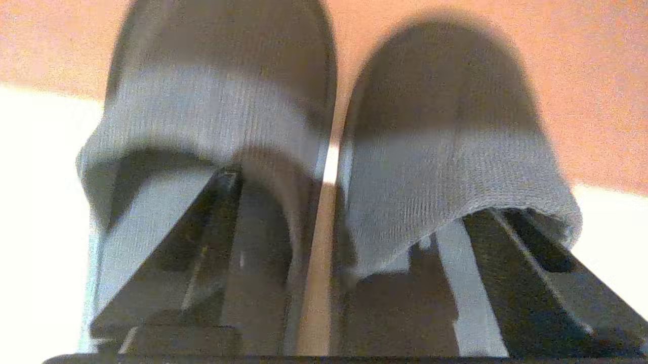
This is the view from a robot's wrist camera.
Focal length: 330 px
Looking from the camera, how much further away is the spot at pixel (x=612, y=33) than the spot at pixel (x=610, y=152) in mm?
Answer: About 33 mm
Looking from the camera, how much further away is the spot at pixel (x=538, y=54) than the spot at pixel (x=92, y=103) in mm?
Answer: About 77 mm
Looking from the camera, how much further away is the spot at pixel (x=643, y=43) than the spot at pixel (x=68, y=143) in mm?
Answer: About 105 mm
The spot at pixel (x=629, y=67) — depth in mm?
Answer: About 240 mm
